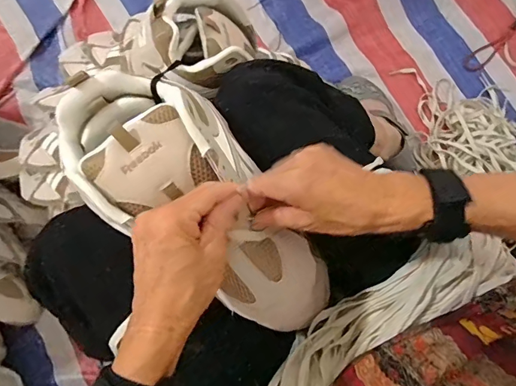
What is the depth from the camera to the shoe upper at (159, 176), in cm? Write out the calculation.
Opposite edges: (77, 83), (313, 320)
Actual size across the line of sight ≈ 28.4 cm
Size in pixels = √((313 − 77)² + (320 − 83)²) = 334 px
Focal length ≈ 420 px
Depth = focal length × actual size / size in pixels = 420 × 28.4 / 334 = 35.7 cm
